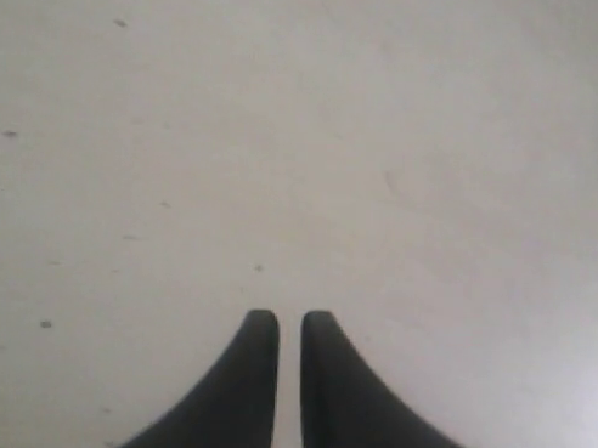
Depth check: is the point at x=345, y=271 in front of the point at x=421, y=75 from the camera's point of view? Yes.
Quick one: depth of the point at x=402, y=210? 256 mm.
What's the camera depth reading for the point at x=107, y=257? 185 mm.
